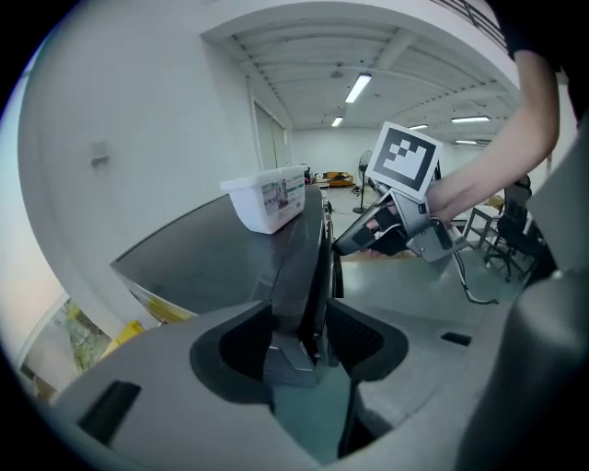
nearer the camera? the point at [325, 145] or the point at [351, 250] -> the point at [351, 250]
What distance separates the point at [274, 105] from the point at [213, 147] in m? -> 2.78 m
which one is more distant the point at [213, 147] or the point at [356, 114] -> the point at [356, 114]
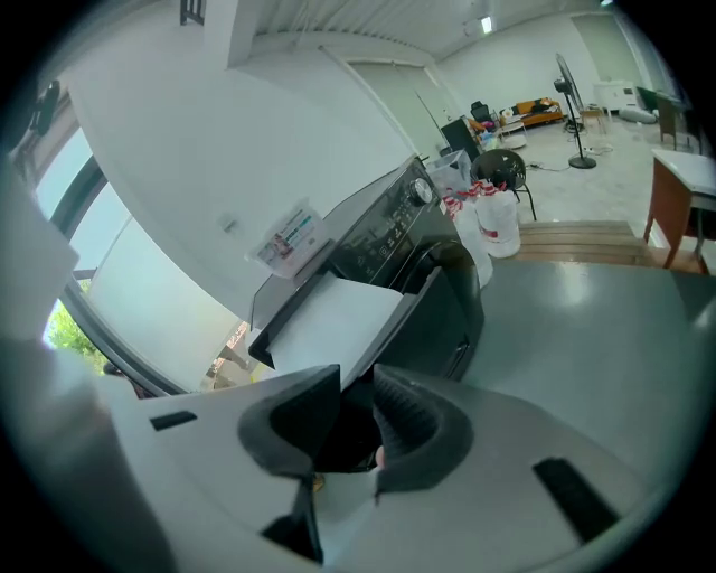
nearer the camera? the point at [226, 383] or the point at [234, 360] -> the point at [226, 383]
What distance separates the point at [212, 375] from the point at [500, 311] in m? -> 1.96 m
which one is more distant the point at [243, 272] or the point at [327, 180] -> the point at [327, 180]
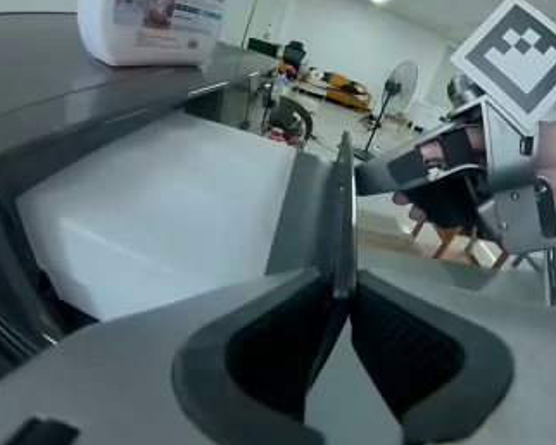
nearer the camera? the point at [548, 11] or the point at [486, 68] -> the point at [486, 68]
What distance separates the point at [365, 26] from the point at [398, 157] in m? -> 4.91 m
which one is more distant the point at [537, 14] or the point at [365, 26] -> the point at [365, 26]
